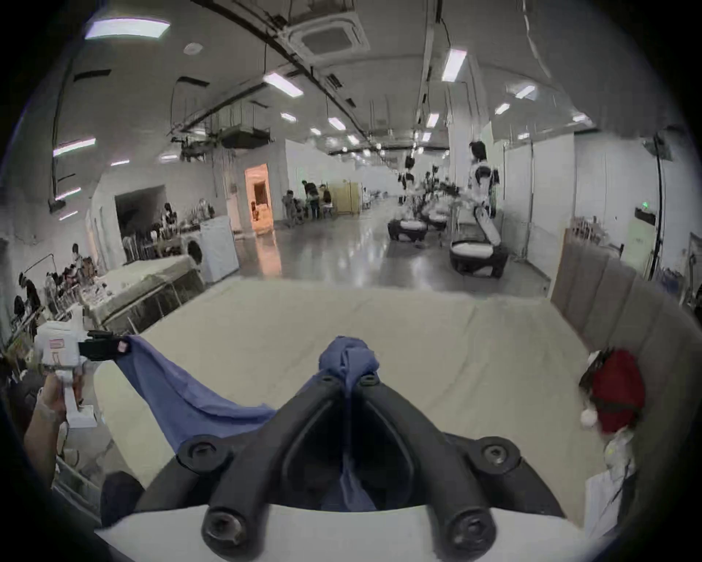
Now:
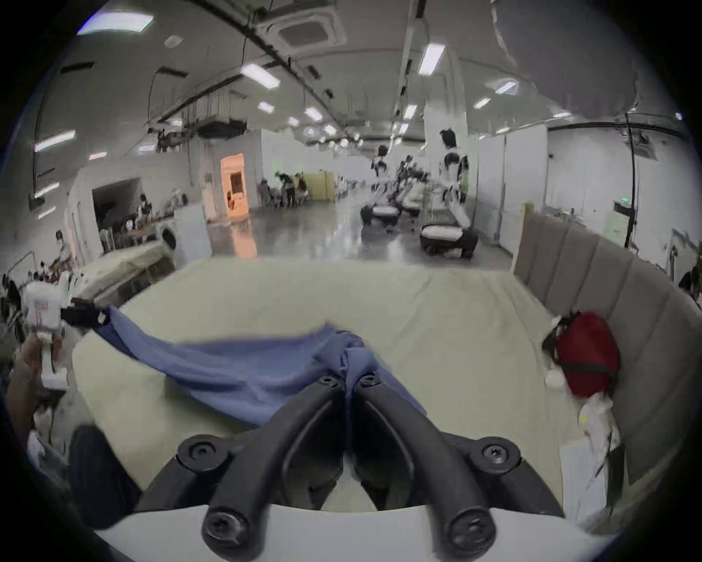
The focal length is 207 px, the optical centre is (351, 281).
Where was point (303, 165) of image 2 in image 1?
[327, 176]
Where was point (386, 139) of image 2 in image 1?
[409, 148]
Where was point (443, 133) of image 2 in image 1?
[472, 145]
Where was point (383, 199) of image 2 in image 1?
[410, 212]
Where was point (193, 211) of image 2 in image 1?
[220, 225]
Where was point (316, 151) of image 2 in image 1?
[339, 161]
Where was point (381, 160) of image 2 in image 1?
[408, 173]
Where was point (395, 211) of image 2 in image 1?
[423, 225]
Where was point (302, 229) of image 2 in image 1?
[326, 241]
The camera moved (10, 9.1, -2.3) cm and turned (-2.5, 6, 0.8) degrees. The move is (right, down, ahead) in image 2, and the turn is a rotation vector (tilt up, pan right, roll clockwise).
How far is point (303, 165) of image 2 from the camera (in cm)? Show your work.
In image 1: (327, 176)
Lens distortion: too large to triangulate
Depth ≈ 690.2 cm
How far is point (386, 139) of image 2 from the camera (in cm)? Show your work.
In image 1: (409, 148)
Lens distortion: too large to triangulate
Depth ≈ 640.5 cm
